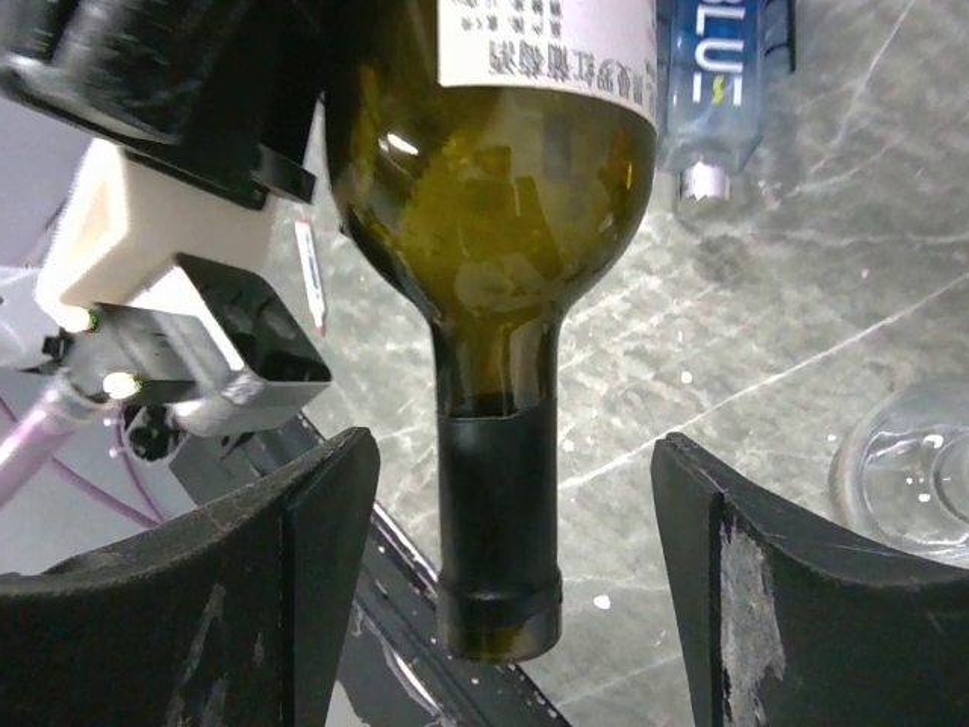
If the gripper were directly over the dark wine bottle at (489,99) but should be over the blue bottle at (713,82), which way should it shift to correct the error, left or right? Right.
Would a leftward sideways sweep of the gripper, in the camera's view, be the direction that could clip the blue bottle at (713,82)? No.
